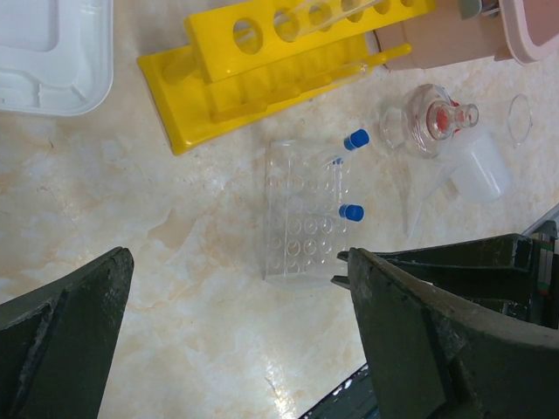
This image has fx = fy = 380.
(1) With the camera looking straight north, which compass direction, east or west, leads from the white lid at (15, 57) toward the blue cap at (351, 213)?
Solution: east
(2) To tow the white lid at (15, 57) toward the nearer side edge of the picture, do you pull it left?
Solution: yes
